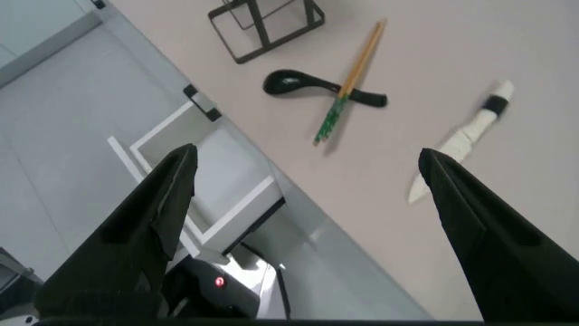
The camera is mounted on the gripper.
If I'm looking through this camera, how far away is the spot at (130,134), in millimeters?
Around 1270 millimeters.
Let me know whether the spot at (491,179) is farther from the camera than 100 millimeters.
Yep.
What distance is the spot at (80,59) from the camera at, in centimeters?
Depth: 148.4 centimeters.
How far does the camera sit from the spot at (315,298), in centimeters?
Close to 102.6 centimeters.
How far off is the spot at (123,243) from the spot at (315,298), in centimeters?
Around 106.5 centimeters, point to point.
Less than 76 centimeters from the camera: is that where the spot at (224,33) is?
Yep.
